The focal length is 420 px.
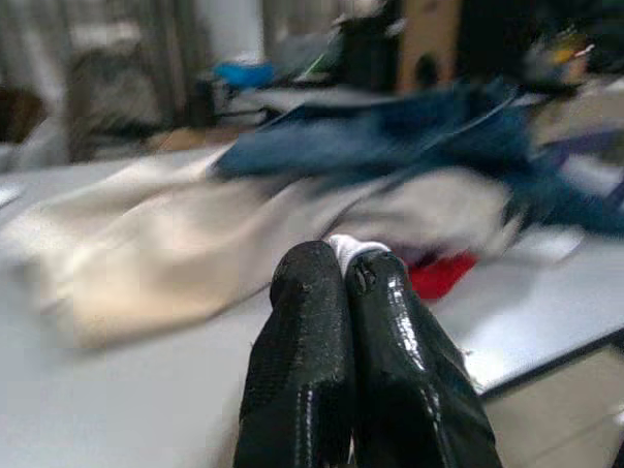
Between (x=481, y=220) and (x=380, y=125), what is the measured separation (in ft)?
0.457

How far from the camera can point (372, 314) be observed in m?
0.069

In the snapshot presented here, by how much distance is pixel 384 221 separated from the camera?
35.5 centimetres

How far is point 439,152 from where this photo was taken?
37.2cm

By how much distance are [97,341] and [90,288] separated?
0.064 meters

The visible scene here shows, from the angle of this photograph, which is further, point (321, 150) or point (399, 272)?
point (321, 150)

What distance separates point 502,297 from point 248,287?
21.5 cm

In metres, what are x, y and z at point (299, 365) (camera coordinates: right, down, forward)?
(-0.002, 0.018, 0.059)

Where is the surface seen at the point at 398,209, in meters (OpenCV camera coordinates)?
(0.073, -0.021, 0.358)

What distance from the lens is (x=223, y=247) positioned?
35.4 centimetres

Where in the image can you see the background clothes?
[387,151]

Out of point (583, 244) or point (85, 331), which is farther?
point (583, 244)

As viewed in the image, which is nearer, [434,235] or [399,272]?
[399,272]

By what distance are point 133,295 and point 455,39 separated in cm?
92.8

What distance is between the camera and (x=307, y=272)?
3.04 inches

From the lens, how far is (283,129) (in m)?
0.406

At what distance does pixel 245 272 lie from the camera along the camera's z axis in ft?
1.147

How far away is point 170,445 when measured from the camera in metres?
0.245
